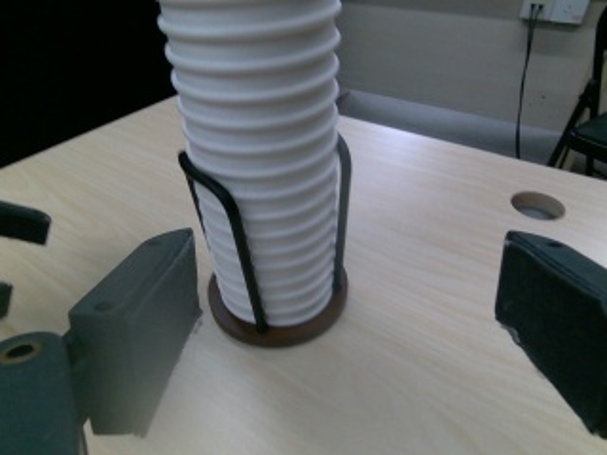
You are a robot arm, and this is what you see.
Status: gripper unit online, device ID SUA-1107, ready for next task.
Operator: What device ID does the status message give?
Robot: It's SUA-1107.
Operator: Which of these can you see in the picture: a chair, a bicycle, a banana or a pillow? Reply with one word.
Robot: Chair
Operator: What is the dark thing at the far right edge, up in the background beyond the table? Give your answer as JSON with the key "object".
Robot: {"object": "chair"}
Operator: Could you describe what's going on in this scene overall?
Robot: A white, ribbed cylinder stands on a light wood-grain table, held upright by a dark metal frame with a round brown base. Dark gripper fingers reach in from the left and right sides, and they aren't touching the cylinder. Behind the table there's a pale wall with a hanging cable and part of a dark chair.
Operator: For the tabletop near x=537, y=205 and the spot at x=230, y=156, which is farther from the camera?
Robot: the tabletop near x=537, y=205
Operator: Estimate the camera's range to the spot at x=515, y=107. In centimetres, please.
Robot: 147.5 centimeters
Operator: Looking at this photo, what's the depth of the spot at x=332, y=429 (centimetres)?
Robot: 23.7 centimeters
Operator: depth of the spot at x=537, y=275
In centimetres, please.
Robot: 8.1 centimeters
